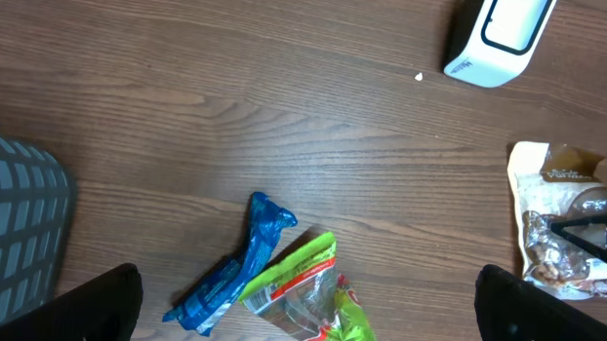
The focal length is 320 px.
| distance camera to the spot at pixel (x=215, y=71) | 39.0 centimeters |
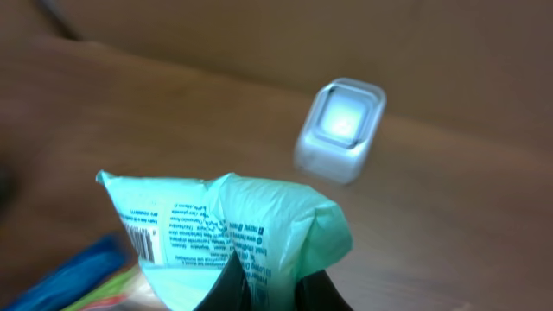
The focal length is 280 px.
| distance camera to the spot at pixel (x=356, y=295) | 34.0 centimeters |
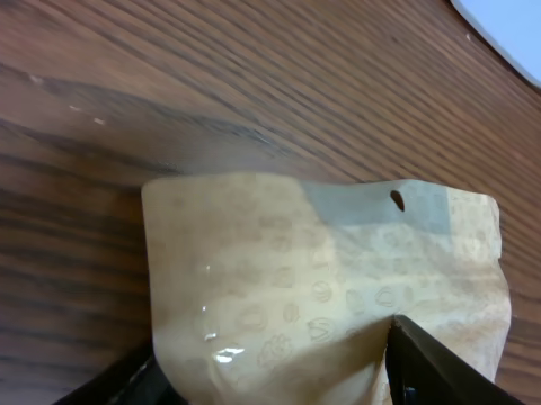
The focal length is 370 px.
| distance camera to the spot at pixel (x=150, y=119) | 11.6 centimeters |
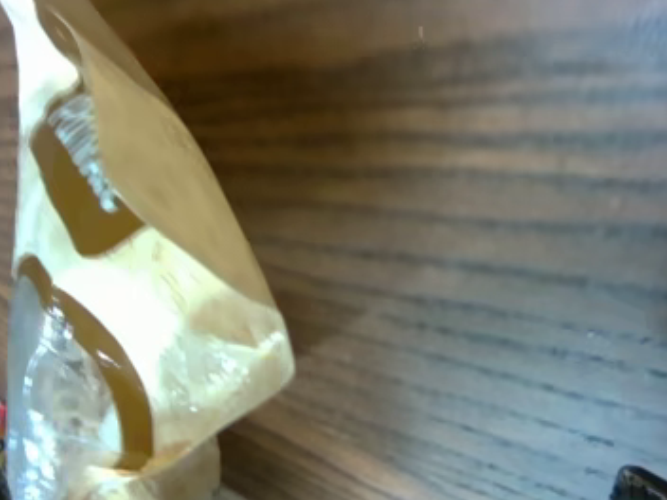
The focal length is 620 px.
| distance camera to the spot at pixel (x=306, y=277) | 15.6 centimeters |
